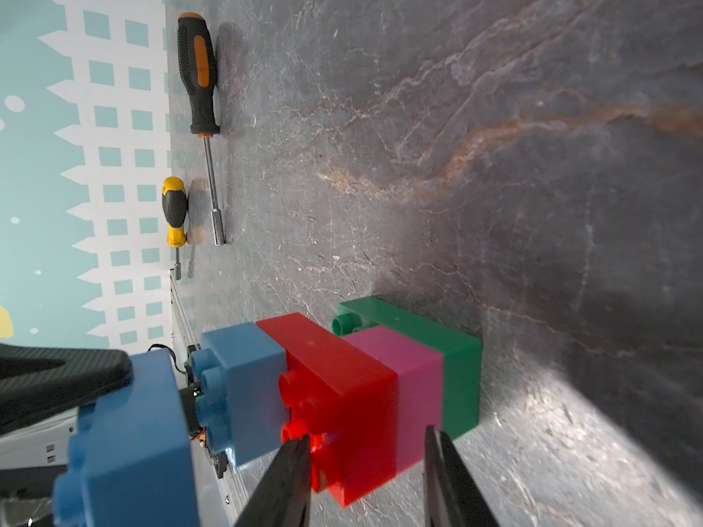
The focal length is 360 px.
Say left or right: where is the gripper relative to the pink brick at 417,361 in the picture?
left
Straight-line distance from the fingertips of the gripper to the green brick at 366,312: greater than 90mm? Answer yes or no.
no
